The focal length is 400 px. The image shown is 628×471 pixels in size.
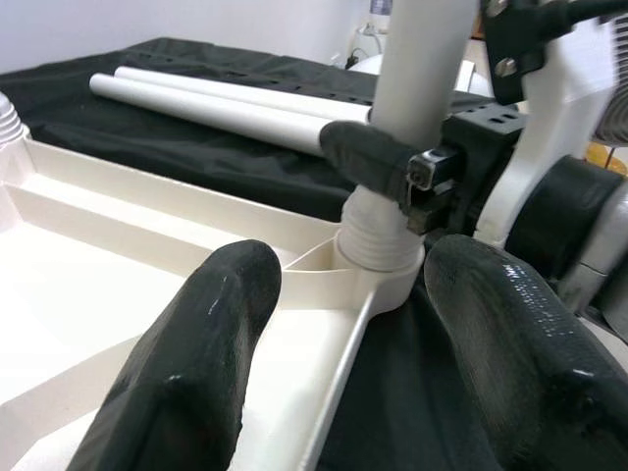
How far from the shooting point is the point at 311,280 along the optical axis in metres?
0.208

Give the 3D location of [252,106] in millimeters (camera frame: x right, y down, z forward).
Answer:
(-60, -114, 357)

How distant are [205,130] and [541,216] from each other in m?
0.318

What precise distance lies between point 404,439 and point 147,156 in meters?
0.280

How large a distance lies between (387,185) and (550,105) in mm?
62

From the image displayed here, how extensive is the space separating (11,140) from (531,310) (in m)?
0.349

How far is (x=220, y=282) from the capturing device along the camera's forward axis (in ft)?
0.235

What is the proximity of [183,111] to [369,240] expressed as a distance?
25.3 centimetres

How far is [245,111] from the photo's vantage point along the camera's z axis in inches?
13.86

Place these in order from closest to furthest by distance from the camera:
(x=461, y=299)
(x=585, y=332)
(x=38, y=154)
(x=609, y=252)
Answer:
1. (x=585, y=332)
2. (x=461, y=299)
3. (x=609, y=252)
4. (x=38, y=154)

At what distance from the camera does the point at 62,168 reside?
29.0 cm

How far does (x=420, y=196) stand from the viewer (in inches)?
6.01

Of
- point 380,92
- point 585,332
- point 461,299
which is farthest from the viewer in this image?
point 380,92

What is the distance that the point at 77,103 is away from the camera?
0.404 meters

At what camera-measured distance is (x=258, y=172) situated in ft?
1.032

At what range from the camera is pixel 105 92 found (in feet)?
1.309

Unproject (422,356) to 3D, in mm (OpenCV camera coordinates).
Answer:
(56, 67, 215)

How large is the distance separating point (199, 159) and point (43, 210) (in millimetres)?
115

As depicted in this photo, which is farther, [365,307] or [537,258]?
[365,307]

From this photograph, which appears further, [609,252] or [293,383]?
[293,383]

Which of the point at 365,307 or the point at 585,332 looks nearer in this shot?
the point at 585,332

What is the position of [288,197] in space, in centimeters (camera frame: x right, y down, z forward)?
(-2.3, -2.7, 30.4)

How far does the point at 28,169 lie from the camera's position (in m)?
0.296
